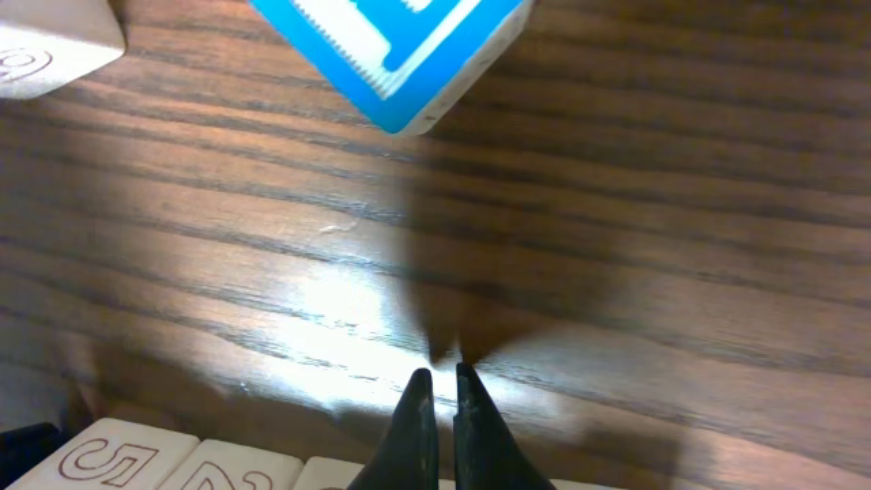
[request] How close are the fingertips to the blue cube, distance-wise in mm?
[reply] 70 mm.
